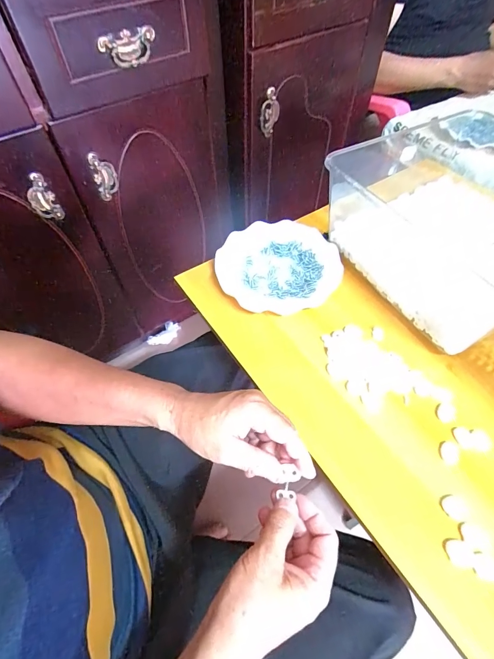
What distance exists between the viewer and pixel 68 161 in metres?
0.589

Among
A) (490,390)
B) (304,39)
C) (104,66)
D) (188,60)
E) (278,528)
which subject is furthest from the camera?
(304,39)

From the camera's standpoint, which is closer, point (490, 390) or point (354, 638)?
point (354, 638)

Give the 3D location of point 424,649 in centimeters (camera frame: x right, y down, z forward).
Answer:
(34.5, 62.1, 66.8)

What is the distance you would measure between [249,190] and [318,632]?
84.8 centimetres

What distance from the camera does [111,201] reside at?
67.0 cm

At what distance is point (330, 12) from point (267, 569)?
2.808 ft

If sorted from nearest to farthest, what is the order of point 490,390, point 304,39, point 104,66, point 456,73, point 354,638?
point 354,638 → point 490,390 → point 104,66 → point 304,39 → point 456,73

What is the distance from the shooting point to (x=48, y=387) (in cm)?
34.4

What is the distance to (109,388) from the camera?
1.119 ft

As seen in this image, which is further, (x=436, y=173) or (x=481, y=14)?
(x=481, y=14)

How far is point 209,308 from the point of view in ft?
1.586

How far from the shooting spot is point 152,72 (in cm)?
54.9

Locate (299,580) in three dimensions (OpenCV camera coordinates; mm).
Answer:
(41, 196, 269)

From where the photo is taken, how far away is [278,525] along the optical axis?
0.296 m

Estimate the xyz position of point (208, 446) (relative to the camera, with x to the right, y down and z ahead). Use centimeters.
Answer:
(-3.5, 10.8, 31.6)

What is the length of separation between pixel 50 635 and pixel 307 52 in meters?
0.893

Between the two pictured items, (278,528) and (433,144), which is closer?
(278,528)

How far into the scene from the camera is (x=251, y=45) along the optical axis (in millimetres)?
584

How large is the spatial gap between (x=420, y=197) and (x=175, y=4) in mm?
482

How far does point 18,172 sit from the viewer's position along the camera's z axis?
0.548m

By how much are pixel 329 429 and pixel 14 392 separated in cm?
34.0

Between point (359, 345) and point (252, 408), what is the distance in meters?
0.200
